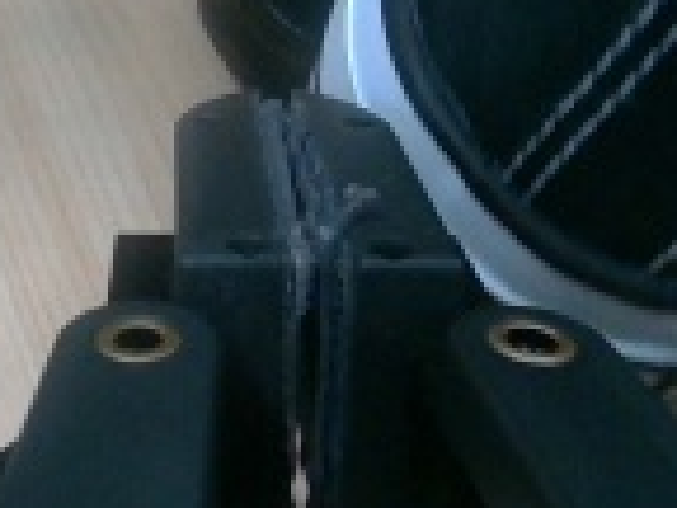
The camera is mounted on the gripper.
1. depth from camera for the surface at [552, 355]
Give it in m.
approximately 0.079 m
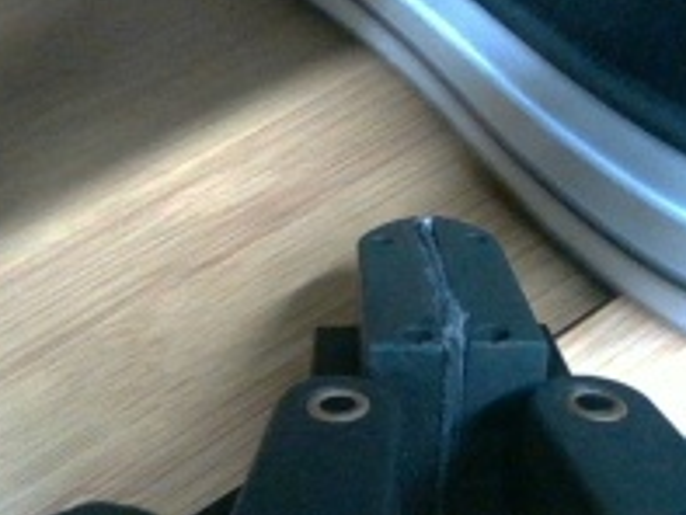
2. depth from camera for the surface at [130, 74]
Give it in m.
approximately 0.145 m
